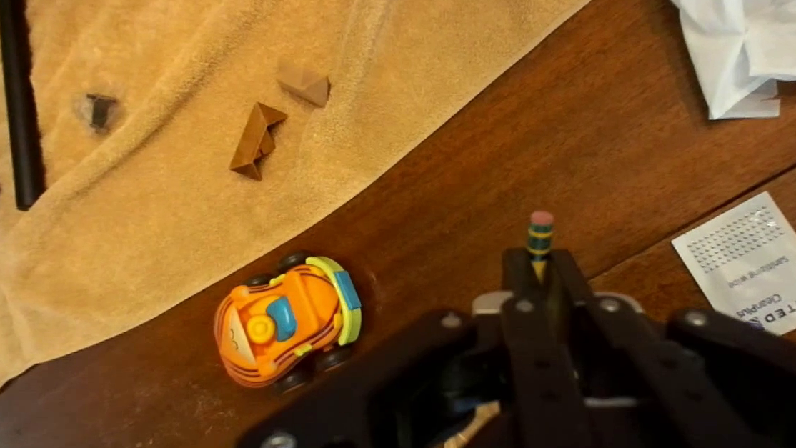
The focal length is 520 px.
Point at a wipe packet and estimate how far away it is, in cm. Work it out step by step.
Position in the image: (759, 266)
Opposite edges: (720, 214), (795, 328)
Span in the image = √((795 - 720)² + (328 - 214)²) = 136 px
Actual span ≈ 8.0 cm
Depth = focal length · actual span / span in the image = 520 · 8.0 / 136 = 30.6 cm
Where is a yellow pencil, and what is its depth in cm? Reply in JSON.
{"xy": [539, 240], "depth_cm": 16.5}
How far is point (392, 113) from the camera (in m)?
0.422
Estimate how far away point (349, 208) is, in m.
0.438
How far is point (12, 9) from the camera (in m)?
0.579
